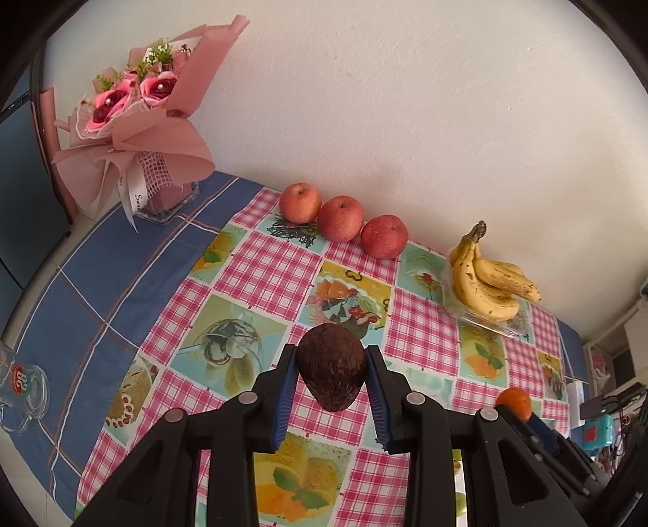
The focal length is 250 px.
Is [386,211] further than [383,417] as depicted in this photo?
Yes

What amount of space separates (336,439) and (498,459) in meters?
0.240

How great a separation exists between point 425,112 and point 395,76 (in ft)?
0.243

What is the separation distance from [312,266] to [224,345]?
0.172m

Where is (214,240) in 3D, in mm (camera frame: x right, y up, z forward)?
(-180, 72, 362)

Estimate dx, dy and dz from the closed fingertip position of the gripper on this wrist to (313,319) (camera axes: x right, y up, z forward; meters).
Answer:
(-0.019, -0.010, 0.194)

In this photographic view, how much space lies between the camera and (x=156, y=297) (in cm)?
28.8

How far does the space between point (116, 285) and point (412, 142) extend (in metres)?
0.517

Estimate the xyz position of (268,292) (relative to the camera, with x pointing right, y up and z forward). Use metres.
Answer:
(-0.081, -0.009, 0.332)

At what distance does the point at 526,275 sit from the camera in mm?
430

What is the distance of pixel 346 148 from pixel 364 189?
0.086 m

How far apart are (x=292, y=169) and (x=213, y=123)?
0.203m

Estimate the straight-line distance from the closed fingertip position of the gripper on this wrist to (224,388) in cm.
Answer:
18.8

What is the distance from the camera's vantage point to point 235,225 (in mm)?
386

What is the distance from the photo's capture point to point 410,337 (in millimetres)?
337

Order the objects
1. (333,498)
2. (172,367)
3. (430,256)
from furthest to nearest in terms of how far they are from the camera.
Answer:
(430,256) > (172,367) > (333,498)

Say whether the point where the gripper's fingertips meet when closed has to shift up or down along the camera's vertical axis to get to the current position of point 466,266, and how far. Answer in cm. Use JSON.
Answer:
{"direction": "up", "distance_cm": 6.2}

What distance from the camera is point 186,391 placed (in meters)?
0.235

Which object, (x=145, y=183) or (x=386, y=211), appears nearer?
(x=145, y=183)

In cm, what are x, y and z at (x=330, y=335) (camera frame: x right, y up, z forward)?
(0.1, -2.2, 10.9)

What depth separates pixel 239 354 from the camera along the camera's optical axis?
27.8 centimetres

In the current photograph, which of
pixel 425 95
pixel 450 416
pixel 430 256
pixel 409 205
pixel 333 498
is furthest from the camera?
pixel 430 256

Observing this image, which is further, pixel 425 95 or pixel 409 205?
pixel 409 205

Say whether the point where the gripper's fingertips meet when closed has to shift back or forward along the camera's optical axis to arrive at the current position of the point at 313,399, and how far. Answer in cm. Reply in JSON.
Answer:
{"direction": "forward", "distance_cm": 13.8}

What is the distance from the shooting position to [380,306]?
35.8 centimetres

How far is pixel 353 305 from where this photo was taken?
349 millimetres

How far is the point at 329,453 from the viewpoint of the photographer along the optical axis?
234 mm
